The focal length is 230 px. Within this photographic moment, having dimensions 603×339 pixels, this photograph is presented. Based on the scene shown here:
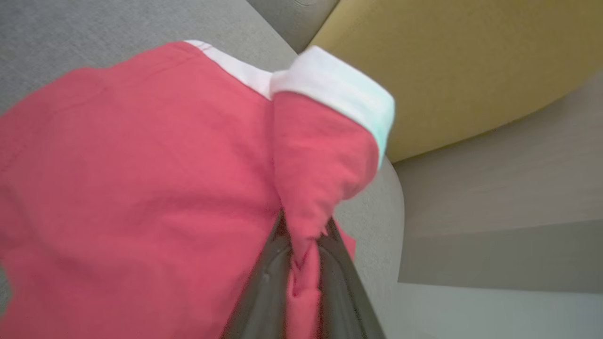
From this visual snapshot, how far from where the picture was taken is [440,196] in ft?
1.433

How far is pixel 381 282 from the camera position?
328 millimetres

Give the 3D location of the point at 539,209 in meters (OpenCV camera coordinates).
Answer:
(0.326, 0.029, 0.306)

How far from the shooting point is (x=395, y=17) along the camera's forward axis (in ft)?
1.002

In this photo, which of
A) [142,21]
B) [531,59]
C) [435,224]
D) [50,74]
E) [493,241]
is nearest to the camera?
[50,74]

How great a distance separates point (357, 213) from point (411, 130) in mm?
205

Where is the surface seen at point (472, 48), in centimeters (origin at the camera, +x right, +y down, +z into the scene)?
(22.2, -18.2, 29.3)

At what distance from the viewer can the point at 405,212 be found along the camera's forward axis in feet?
1.561

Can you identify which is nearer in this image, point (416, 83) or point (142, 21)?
point (142, 21)

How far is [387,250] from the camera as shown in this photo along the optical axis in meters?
0.364

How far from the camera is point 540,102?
1.040 feet

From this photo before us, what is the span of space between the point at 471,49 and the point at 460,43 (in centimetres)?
1.7

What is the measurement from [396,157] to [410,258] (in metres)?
0.203

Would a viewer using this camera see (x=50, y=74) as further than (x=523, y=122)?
No

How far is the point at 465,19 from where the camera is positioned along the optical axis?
274 millimetres

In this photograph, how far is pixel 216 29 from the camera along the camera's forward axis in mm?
250

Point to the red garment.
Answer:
(141, 189)

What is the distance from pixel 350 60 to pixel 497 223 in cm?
33.8
